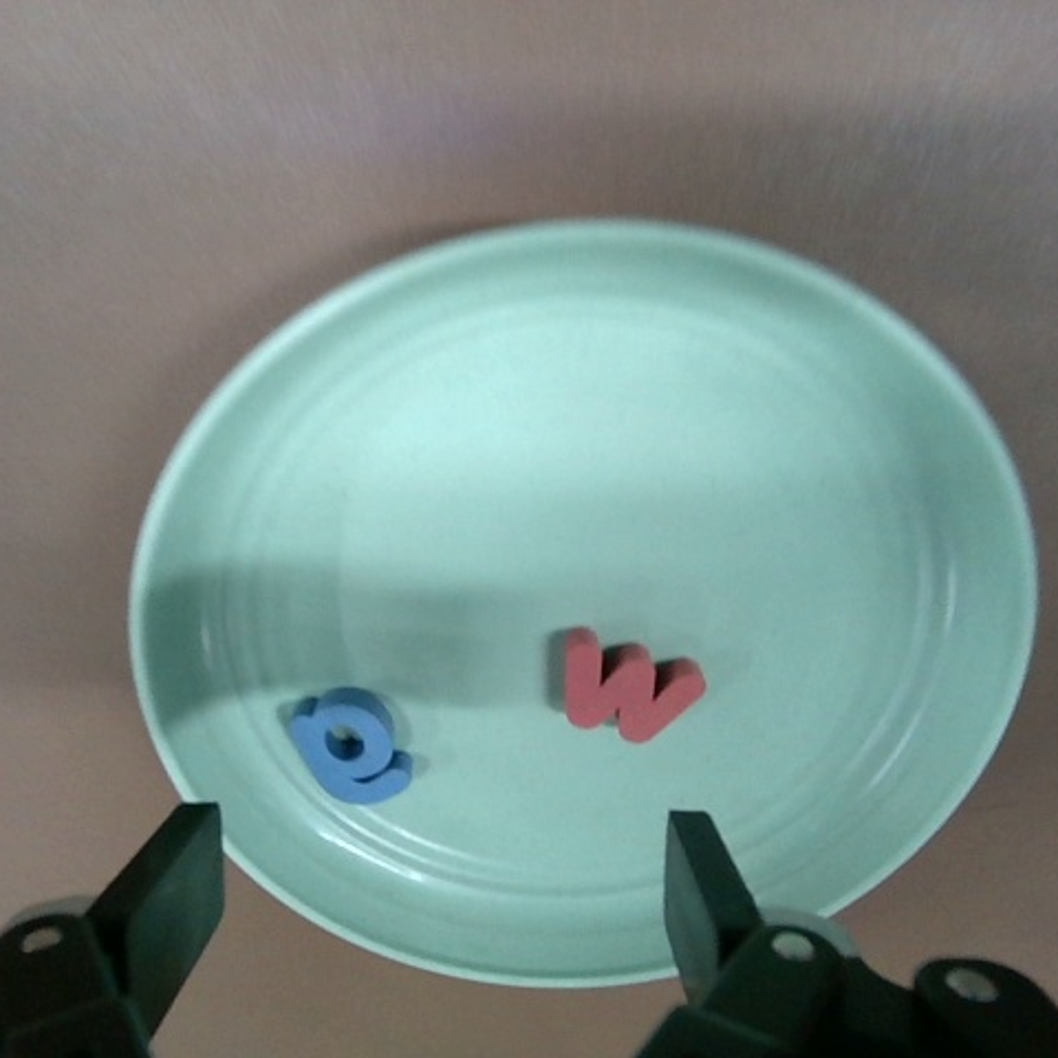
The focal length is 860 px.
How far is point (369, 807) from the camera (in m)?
0.233
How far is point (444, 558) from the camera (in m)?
0.204
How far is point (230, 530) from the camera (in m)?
0.192
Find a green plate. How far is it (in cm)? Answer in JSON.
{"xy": [655, 435], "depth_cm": 19.0}
